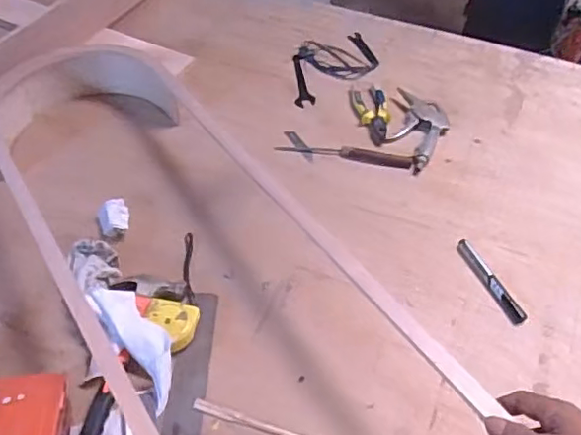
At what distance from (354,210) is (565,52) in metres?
1.690

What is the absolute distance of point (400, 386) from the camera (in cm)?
72.1

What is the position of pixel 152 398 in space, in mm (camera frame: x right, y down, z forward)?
(-166, 218, 705)

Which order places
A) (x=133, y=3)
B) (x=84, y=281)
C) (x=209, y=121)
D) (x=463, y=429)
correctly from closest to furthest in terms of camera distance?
1. (x=463, y=429)
2. (x=84, y=281)
3. (x=209, y=121)
4. (x=133, y=3)

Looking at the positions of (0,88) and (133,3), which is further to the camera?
(133,3)

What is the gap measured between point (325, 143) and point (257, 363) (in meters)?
0.404

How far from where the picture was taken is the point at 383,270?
0.824m

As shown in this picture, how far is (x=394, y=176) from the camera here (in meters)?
0.935

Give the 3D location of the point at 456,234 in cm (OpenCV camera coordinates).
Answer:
(24.5, 2.6, 86.6)

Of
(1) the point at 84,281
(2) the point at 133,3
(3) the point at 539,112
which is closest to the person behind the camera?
(1) the point at 84,281

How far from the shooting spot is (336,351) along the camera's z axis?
2.464 feet

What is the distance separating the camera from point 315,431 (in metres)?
0.694

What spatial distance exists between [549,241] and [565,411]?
1.358ft

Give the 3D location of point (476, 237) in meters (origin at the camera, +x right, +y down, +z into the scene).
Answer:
(0.276, 0.030, 0.866)

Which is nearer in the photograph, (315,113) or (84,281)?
(84,281)

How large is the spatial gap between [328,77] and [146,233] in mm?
461

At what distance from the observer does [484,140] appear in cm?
97.9

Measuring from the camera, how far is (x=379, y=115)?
1.011 m

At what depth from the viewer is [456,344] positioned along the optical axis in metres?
0.771

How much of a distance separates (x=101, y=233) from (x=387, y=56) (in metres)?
0.629

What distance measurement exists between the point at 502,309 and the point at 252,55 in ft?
2.203

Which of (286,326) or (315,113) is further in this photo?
(315,113)

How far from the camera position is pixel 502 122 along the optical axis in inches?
39.34
